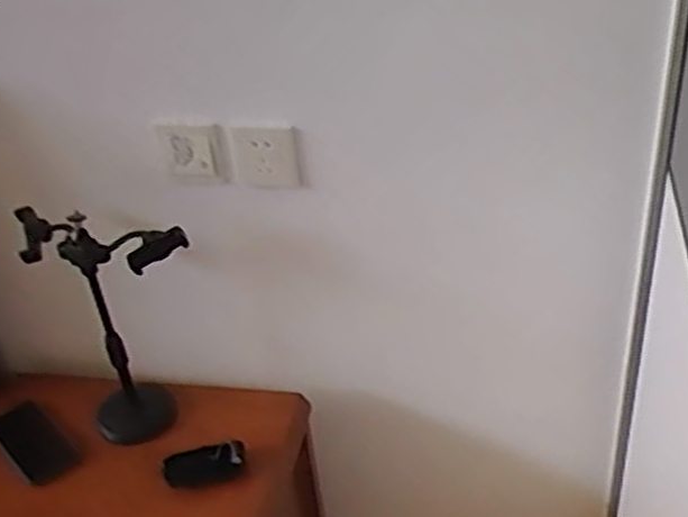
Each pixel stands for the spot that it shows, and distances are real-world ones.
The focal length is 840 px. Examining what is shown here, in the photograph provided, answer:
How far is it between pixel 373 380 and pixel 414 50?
0.559 m

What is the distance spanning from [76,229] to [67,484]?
1.122 feet

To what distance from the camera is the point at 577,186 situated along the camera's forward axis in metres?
1.067

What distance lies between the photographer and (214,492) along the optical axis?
1.091 m

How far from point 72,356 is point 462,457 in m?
0.612

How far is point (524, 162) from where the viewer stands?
1.029 meters

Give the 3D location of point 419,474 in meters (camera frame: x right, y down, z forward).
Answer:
(0.122, 0.350, 1.350)

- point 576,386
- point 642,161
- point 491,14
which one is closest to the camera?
point 491,14

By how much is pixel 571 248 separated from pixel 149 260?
1.836ft

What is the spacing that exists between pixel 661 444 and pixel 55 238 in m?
0.840

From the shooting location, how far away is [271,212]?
42.53 inches

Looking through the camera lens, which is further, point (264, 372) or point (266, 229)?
point (264, 372)

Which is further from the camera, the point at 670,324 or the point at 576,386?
the point at 576,386

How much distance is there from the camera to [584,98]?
0.960 meters

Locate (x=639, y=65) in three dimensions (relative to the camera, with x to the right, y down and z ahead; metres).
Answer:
(0.331, -0.216, 0.921)

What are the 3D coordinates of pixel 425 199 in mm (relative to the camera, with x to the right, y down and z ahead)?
(105, -75, 1064)

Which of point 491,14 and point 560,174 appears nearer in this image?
point 491,14

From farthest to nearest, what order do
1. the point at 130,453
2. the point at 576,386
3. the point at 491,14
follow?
the point at 576,386
the point at 130,453
the point at 491,14

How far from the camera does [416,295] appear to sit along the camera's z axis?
46.18 inches

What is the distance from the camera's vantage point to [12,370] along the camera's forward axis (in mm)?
1204

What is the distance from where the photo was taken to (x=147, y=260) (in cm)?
102.8

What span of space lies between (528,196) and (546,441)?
43.7 cm

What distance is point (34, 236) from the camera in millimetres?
1058
